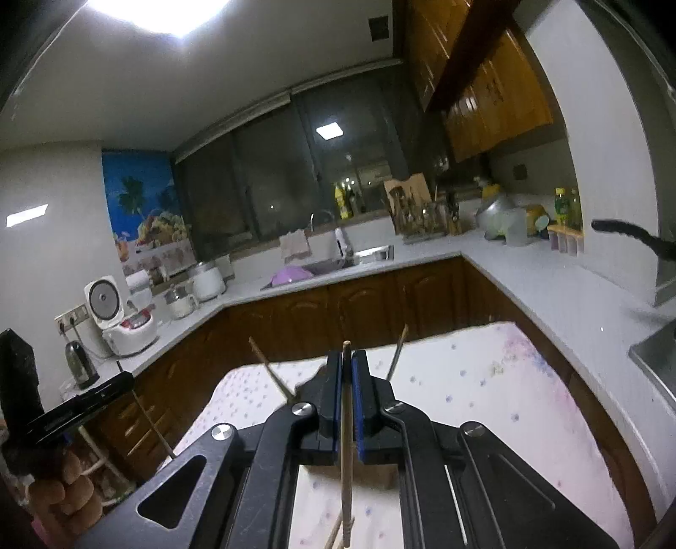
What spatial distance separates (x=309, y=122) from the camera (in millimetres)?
1770

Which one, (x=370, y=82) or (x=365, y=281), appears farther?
(x=370, y=82)

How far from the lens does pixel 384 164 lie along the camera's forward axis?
177.2cm

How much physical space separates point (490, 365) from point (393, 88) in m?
2.044

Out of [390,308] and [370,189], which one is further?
[370,189]

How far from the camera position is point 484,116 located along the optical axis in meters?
0.886

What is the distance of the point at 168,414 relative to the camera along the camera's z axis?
0.935m

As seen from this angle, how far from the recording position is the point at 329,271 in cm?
161.6

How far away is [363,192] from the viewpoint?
1.859m

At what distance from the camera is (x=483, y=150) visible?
42.08 inches

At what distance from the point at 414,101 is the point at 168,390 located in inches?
96.65

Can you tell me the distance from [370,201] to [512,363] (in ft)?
5.423

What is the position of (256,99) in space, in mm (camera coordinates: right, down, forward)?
(-717, -1593, 1650)

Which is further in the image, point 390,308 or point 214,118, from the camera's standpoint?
point 214,118

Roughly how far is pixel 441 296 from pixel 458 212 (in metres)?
0.566

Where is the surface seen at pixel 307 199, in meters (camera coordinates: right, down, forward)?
(-0.276, -0.715, 1.966)

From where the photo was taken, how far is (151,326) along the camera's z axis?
3.519 ft
